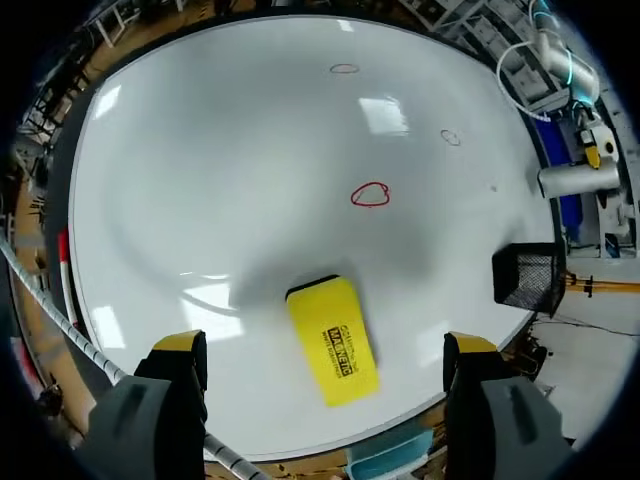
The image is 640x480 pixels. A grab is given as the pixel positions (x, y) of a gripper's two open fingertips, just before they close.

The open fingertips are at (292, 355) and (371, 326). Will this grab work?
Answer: Yes

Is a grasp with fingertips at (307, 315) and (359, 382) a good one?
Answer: No

